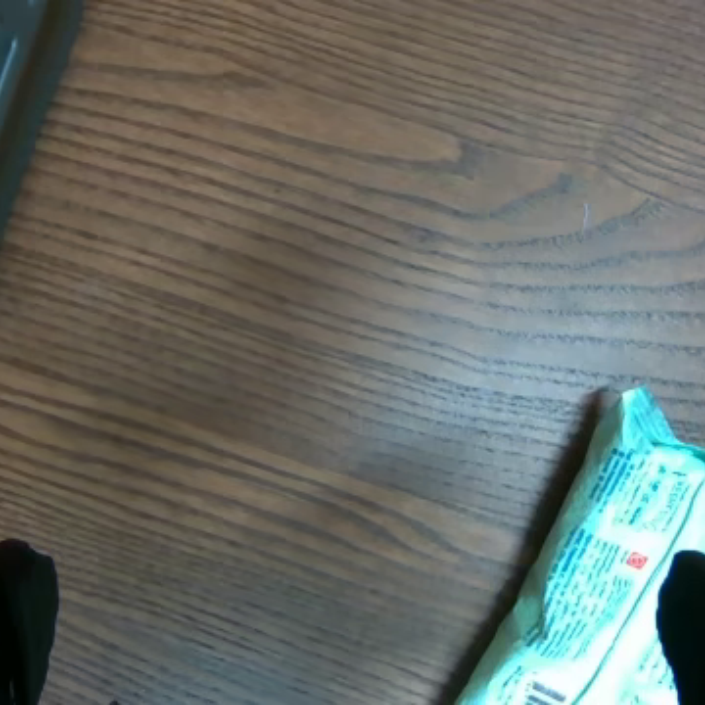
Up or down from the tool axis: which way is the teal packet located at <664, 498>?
down
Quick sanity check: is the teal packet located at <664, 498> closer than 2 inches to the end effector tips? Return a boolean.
false
